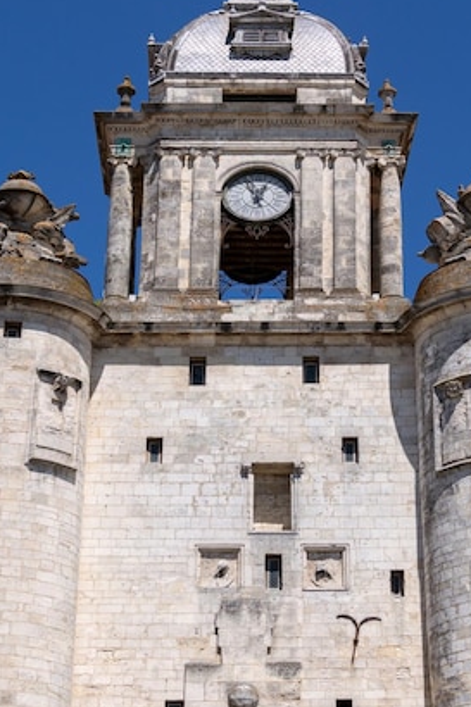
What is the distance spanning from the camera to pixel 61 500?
2850 centimetres

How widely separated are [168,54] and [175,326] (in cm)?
836

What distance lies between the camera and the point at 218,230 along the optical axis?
33120 mm

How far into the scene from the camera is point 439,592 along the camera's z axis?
92.0 feet

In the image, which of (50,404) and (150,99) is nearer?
(50,404)

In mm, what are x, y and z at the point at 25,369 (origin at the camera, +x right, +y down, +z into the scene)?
(-3715, 289, 28978)

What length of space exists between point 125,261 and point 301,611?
8.69 metres

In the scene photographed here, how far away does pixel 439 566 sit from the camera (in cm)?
2819

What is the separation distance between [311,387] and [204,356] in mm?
2104

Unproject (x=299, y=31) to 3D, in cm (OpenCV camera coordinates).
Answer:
(144, -727, 3703)

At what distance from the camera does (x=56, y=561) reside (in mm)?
27969

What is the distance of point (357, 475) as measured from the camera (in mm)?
29775

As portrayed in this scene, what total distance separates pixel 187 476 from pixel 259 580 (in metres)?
2.35

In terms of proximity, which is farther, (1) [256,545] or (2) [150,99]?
(2) [150,99]

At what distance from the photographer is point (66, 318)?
2981cm

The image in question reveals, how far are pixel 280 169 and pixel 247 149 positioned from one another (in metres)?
0.83

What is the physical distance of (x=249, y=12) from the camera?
36943mm

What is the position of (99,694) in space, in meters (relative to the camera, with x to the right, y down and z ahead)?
(-2.32, 5.80, 27.94)

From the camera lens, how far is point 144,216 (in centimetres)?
3397

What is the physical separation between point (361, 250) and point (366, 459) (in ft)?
16.6
